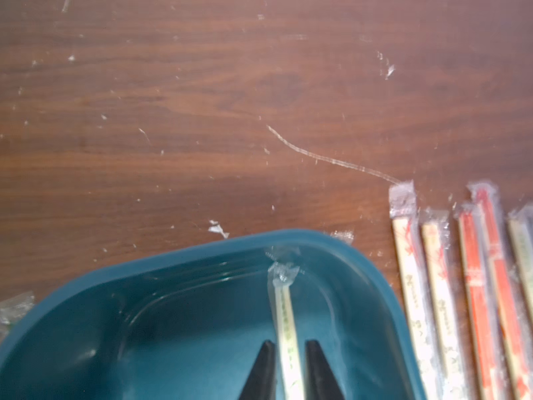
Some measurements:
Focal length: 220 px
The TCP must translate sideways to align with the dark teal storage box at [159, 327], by 3 inches to the left.
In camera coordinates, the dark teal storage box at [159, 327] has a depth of 6 inches.
